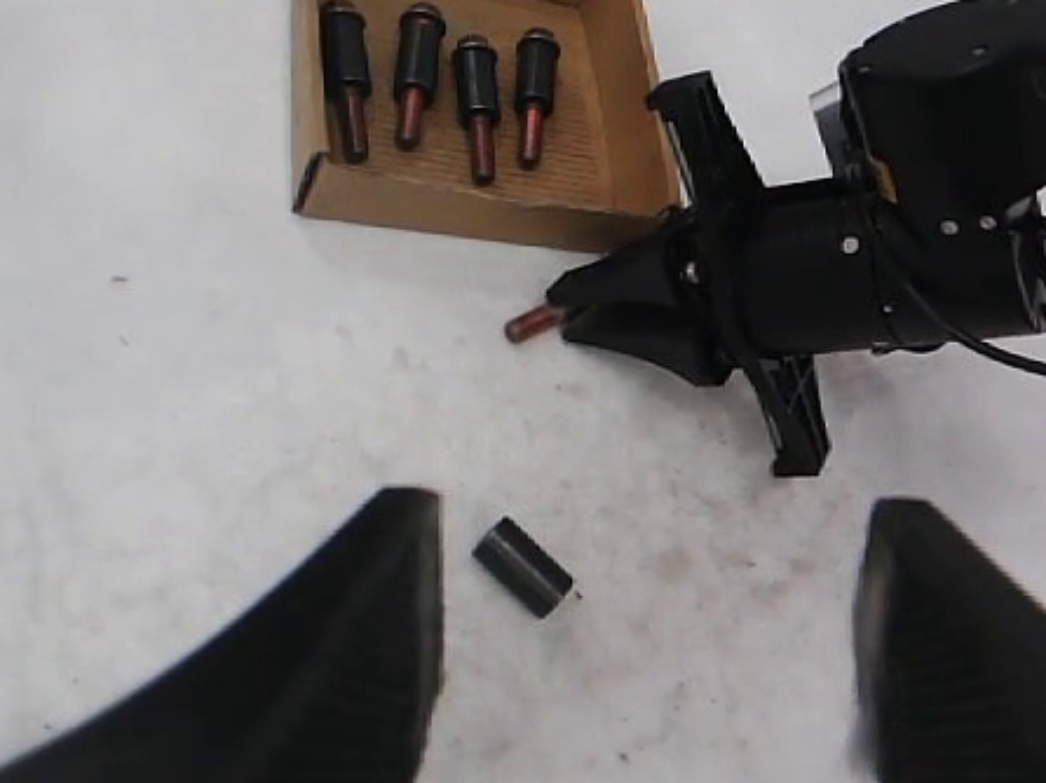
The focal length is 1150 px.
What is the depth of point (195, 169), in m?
0.44
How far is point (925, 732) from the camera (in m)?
0.10
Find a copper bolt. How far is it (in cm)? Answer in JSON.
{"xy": [528, 324], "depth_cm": 45.9}
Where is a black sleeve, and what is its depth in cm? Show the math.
Location: (524, 568)
Edges: (486, 530), (559, 603)
Size in pixels = sqrt((559 - 486)^2 + (603 - 530)^2) = 103 px
Actual size ≈ 3.5 cm
Distance from the camera = focal length * actual size / size in pixels = 1150 * 3.5 / 103 = 39.1 cm
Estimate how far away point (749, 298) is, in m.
0.41
